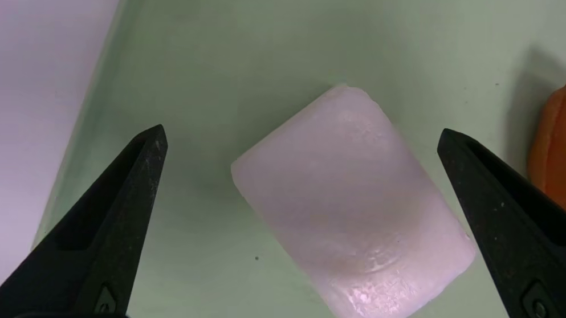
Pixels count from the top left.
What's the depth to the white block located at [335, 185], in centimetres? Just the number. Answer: 13.5
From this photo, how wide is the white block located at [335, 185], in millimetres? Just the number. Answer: 59
